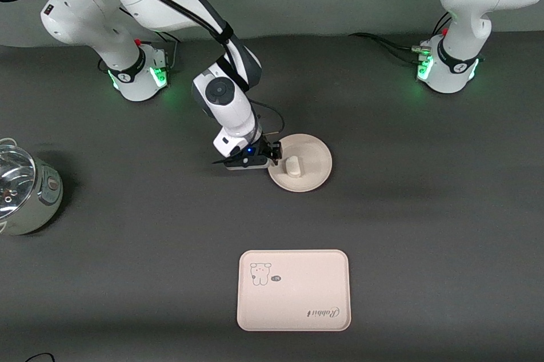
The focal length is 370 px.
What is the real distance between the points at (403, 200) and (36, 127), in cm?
121.7
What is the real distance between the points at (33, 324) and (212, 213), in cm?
57.4
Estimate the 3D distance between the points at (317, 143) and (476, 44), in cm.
51.8
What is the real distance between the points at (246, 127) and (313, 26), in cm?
64.4
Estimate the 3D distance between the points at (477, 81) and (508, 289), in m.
0.679
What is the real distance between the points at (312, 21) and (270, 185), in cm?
61.4
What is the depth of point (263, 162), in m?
0.947
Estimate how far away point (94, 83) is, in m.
1.304
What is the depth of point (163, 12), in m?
0.716
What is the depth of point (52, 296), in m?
1.049
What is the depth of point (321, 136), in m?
1.187
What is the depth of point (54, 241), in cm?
110.7
